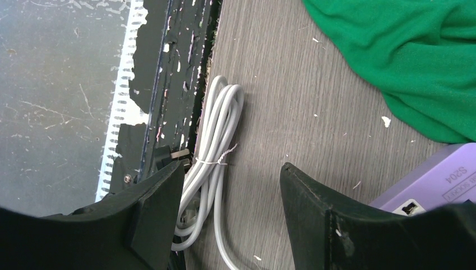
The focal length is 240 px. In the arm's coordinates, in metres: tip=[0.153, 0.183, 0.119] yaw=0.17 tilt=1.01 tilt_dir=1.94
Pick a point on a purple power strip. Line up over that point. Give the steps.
Purple power strip: at (438, 184)
Spot straight below the gripper: (263, 166)
Error right in the picture ~ 0.140 m
Error up in the picture ~ -0.013 m
Picture right, in the arm's axes = (cos(yaw), sin(yaw)) = (cos(0.17), sin(0.17)) = (0.986, 0.169)
Picture up, in the arm's axes = (-sin(yaw), cos(yaw)) = (-0.169, 0.986)
Move = error right * picture right + error up * picture up = 0.140 * (0.986, 0.169) + (-0.013) * (-0.169, 0.986) = (0.140, 0.011) m
Goal = tip + move = (0.153, 0.183) + (0.140, 0.011) = (0.293, 0.194) m
Length of the move = sqrt(0.140**2 + 0.011**2) = 0.140 m
Lined up before moving (within 0.02 m)? 0.140 >= 0.02, so no
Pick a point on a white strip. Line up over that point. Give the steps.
White strip: at (128, 115)
Spot straight below the gripper: (263, 166)
Error right in the picture ~ -0.181 m
Error up in the picture ~ 0.065 m
Picture right, in the arm's axes = (cos(yaw), sin(yaw)) = (cos(0.17), sin(0.17)) = (0.986, 0.169)
Picture up, in the arm's axes = (-sin(yaw), cos(yaw)) = (-0.169, 0.986)
Move = error right * picture right + error up * picture up = -0.181 * (0.986, 0.169) + 0.065 * (-0.169, 0.986) = (-0.189, 0.034) m
Goal = tip + move = (0.153, 0.183) + (-0.189, 0.034) = (-0.036, 0.217) m
Length of the move = sqrt((-0.189)**2 + 0.034**2) = 0.192 m
Lined up before moving (within 0.02 m)? 0.192 >= 0.02, so no
